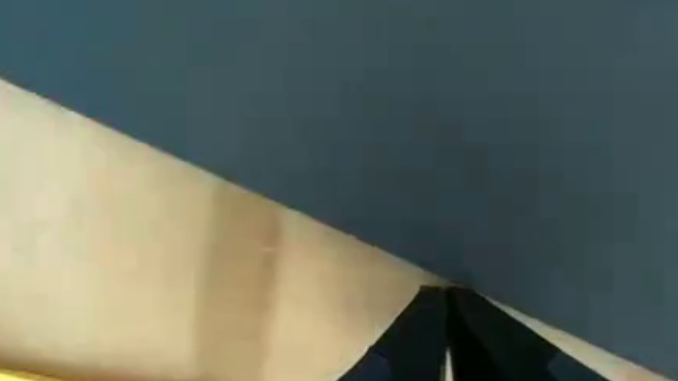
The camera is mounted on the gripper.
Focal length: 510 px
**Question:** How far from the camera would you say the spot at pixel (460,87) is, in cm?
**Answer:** About 9.7 cm.

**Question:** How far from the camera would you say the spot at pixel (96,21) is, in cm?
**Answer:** About 10.1 cm.

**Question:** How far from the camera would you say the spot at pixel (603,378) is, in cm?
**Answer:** About 6.3 cm.

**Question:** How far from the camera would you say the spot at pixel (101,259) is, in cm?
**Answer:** About 10.8 cm.

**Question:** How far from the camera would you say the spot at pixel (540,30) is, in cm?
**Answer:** About 9.5 cm.

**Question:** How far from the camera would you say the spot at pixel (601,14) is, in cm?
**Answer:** About 9.3 cm.

